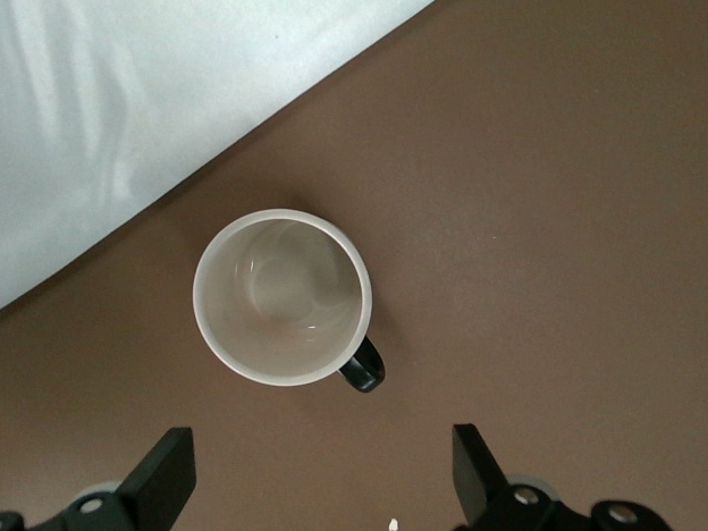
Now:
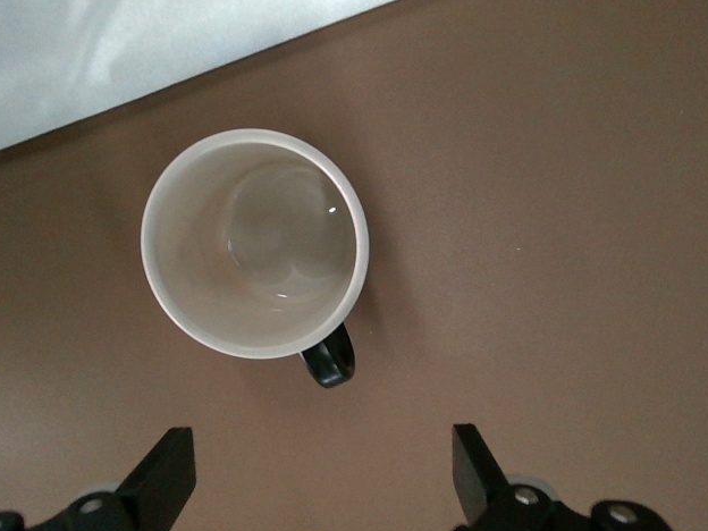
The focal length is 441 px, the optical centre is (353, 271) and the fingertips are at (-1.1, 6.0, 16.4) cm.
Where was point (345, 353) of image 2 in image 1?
[374, 361]
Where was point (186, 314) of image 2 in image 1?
[242, 362]
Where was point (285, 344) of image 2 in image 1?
[324, 366]
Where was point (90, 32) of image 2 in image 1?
[106, 161]
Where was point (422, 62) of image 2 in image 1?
[374, 109]
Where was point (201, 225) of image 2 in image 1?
[232, 290]
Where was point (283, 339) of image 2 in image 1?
[322, 363]
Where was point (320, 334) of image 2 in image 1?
[350, 350]
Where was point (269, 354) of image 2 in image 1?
[314, 378]
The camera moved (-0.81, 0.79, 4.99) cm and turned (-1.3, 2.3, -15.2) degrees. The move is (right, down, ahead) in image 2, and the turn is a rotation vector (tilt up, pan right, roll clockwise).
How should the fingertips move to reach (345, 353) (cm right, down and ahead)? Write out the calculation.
Same point in image 1: (374, 361)
Lens distortion: small, but the shift is too small to rely on once the turn is undone
Estimated depth ~ 21.9 cm
Right of the camera = (x - centre x) * depth / focal length = (345 - 353) * 21.9 / 441 = -0.4 cm
Down from the camera = (y - centre y) * depth / focal length = (353 - 271) * 21.9 / 441 = 4.1 cm
Offset = (right, down, depth) - fingertips = (-0.4, 4.1, 21.9) - (-1.1, 6.0, 16.4) = (0.7, -1.9, 5.5) cm
Between the fingers? no
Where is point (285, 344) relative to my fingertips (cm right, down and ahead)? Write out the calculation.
Same point in image 1: (324, 366)
Lens distortion: small
With the camera's turn undone = (324, 366) rotated by (1.3, -2.3, 15.2) degrees = (284, 343)
Parallax in x = 284 - 285 = -1 px, too small to triangulate
Estimated depth ~ 18.6 cm
Right of the camera = (x - centre x) * depth / focal length = (285 - 353) * 18.6 / 441 = -2.9 cm
Down from the camera = (y - centre y) * depth / focal length = (344 - 271) * 18.6 / 441 = 3.1 cm
Offset = (right, down, depth) - fingertips = (-2.9, 3.1, 18.6) - (-1.1, 6.0, 16.4) = (-1.8, -2.9, 2.2) cm
Between the fingers? no
